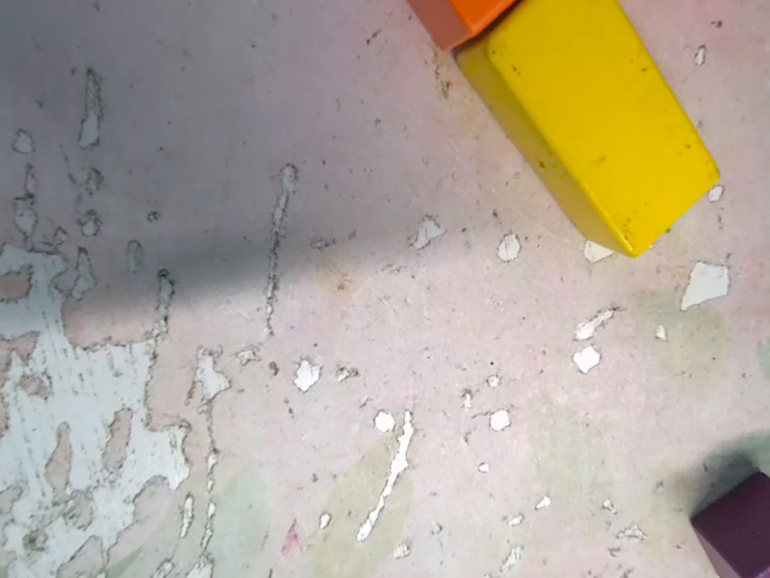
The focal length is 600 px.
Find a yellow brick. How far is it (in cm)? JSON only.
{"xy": [569, 81], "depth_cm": 12.8}
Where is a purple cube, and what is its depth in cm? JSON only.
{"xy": [765, 537], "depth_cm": 18.2}
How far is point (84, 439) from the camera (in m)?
0.152
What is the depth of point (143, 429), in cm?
15.5
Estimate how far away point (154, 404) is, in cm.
15.4
